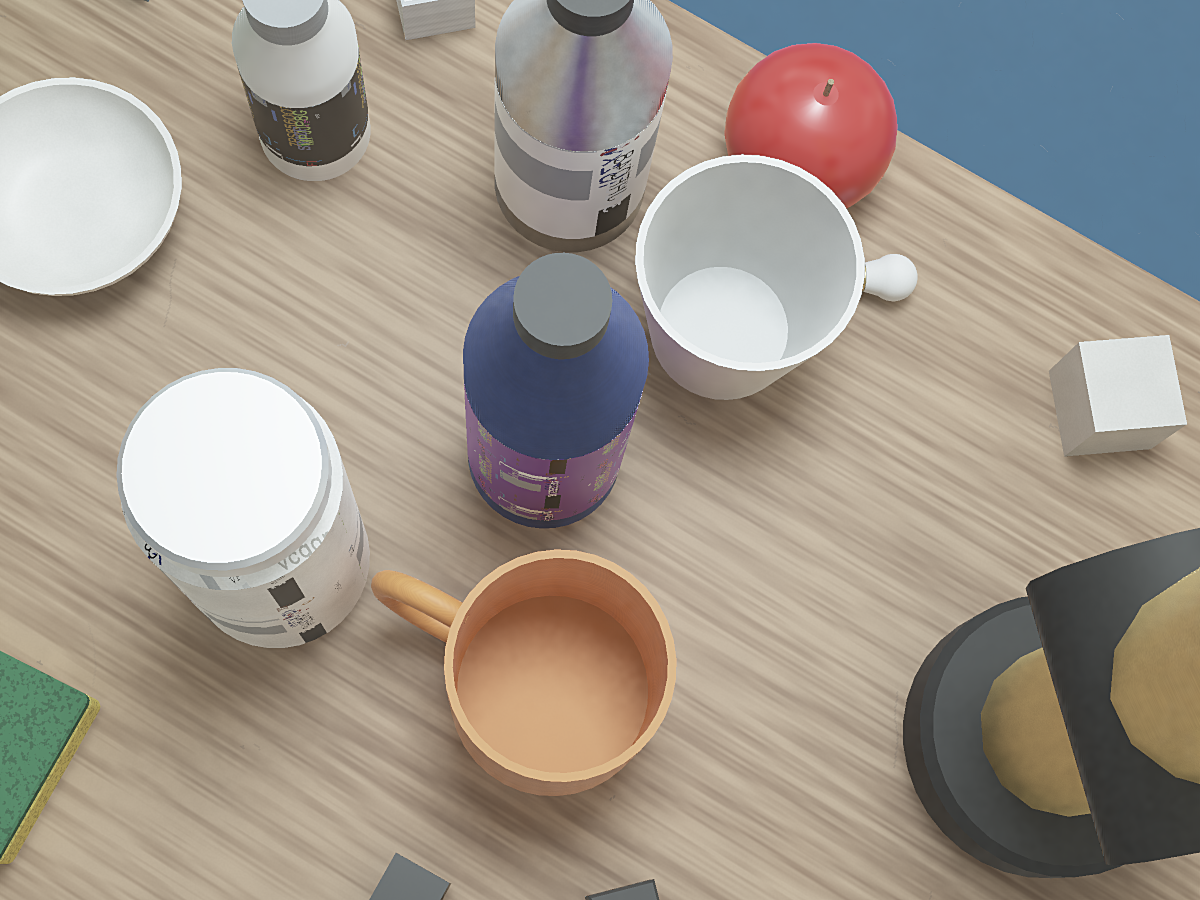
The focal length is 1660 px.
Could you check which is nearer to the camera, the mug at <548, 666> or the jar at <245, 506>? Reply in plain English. In this photo, of the mug at <548, 666> and the jar at <245, 506>, the one closer to the camera is the jar.
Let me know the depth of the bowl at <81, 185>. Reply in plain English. The distance from the camera to the bowl at <81, 185> comes out to 69.1 cm.
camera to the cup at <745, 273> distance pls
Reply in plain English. From where the picture was taken, the cup at <745, 273> is about 69.9 cm away.
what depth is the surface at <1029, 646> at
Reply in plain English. The camera sees the surface at <1029, 646> at a depth of 63.3 cm.
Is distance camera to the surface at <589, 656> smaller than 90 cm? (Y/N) Y
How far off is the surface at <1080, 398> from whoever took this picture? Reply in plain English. The surface at <1080, 398> sits 66.8 cm from the camera.
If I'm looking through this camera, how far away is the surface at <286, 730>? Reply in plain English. The distance from the camera to the surface at <286, 730> comes out to 64.2 cm.
